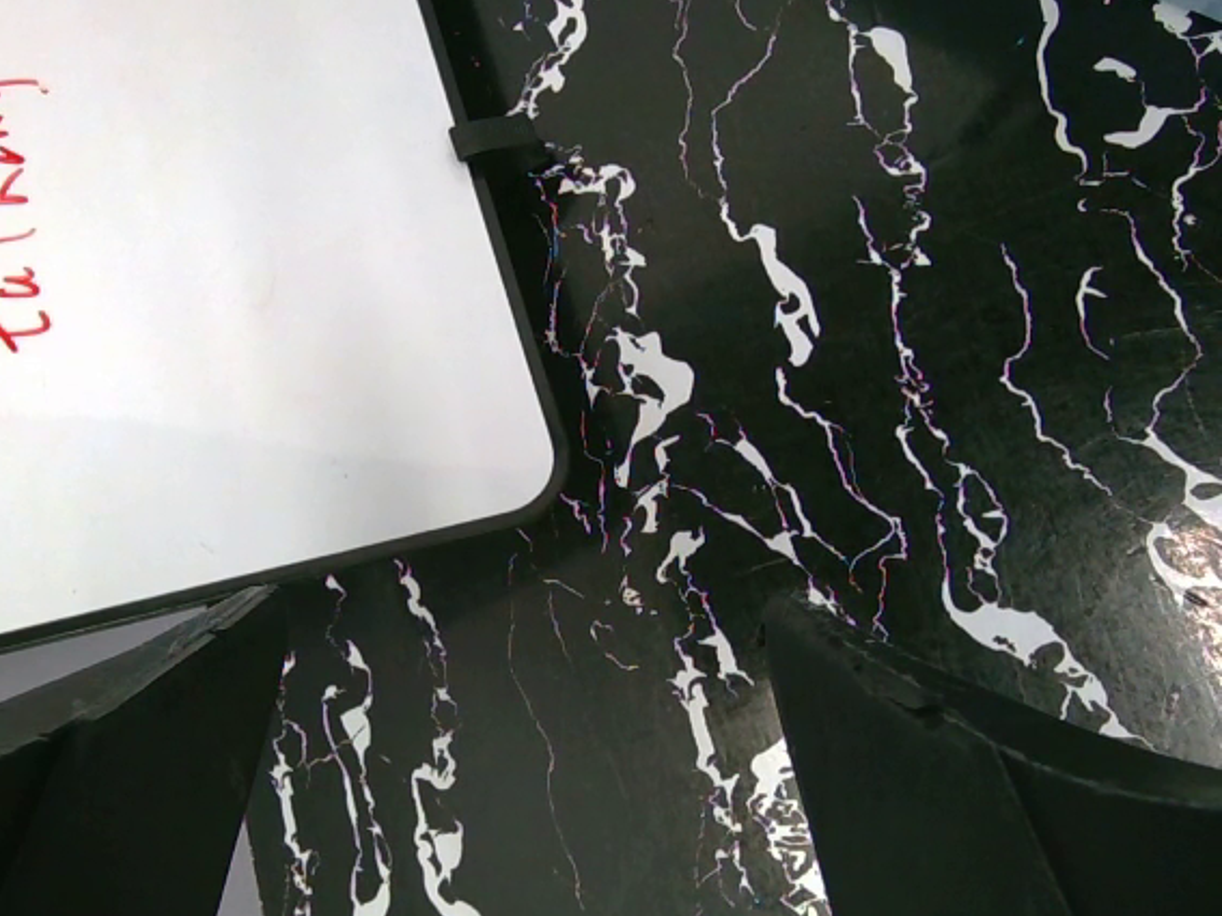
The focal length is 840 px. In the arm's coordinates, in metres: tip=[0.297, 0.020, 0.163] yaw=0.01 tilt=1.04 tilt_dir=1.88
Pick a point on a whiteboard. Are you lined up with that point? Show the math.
Whiteboard: at (246, 367)
Going straight down, the gripper lands at: (731, 602)
Offset right in the image ≈ -0.137 m
Offset up in the image ≈ 0.075 m
Image right, in the arm's axes = (cos(yaw), sin(yaw)) = (cos(0.01), sin(0.01)) = (1.000, 0.010)
Image up, in the arm's axes = (-sin(yaw), cos(yaw)) = (-0.010, 1.000)
Move = offset right · image right + offset up · image up = -0.137 · (1.000, 0.010) + 0.075 · (-0.010, 1.000) = (-0.138, 0.074) m
Goal = tip + move = (0.297, 0.020) + (-0.138, 0.074) = (0.159, 0.094) m
Length of the move = √((-0.138)² + 0.074²) = 0.157 m
Lined up (within 0.02 m)? 0.157 ≥ 0.02, so no
